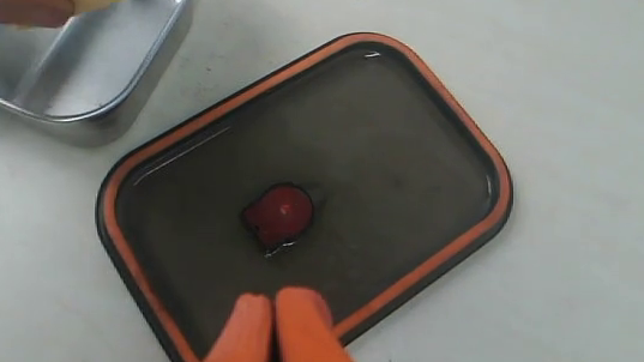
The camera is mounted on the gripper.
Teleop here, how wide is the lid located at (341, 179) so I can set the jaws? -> About 15.8cm.
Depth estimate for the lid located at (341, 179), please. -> Maybe 35.5cm.
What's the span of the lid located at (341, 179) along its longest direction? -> It's about 22.3cm long.
